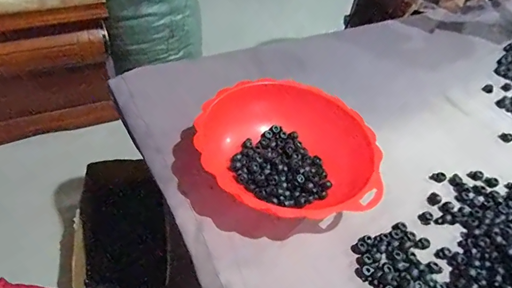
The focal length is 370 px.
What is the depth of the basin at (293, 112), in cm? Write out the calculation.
Edge pixels: (195, 149), (380, 149)
Physical size ≈ 26.1 cm
Size in the image = 380 − 195 = 185 px
Depth = focal length × physical size ÷ size in the image = 370 × 26.1 ÷ 185 = 52.2 cm
